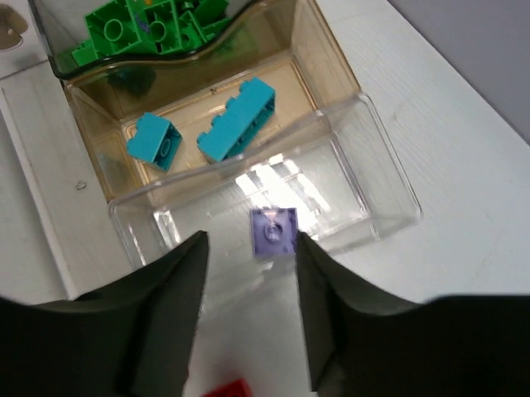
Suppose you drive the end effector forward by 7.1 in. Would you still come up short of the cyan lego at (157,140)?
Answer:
no
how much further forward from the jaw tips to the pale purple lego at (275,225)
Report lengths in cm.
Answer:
4.9
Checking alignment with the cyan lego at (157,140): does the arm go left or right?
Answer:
left
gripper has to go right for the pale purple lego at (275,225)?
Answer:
yes
